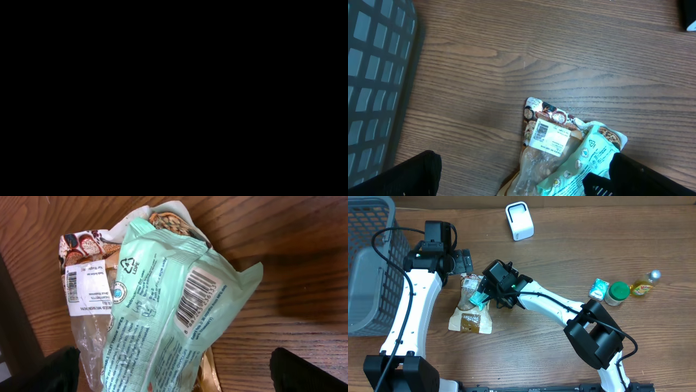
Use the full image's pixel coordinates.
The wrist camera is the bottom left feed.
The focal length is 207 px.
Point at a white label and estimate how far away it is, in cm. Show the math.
Pixel: (87, 289)
Opposite edges: (82, 264), (92, 315)
Span in the image = sqrt((92 - 82)^2 + (315 - 264)^2) = 52 px
Actual span ≈ 3.8 cm
Distance from the camera = focal length * actual span / span in the image = 207 * 3.8 / 52 = 15.1 cm
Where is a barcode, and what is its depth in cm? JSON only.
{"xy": [197, 295], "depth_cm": 9.4}
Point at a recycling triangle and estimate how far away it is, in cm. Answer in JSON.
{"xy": [129, 264], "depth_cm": 11.8}
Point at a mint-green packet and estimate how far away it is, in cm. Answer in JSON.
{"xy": [163, 308], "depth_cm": 11.0}
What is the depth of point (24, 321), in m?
0.310
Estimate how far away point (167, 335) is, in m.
0.109
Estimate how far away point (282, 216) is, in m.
0.102
